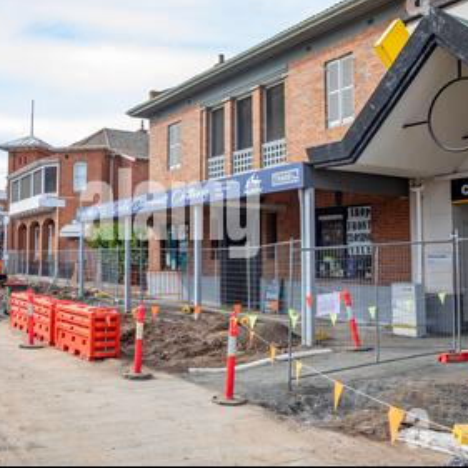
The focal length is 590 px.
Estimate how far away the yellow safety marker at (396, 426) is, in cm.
599.2
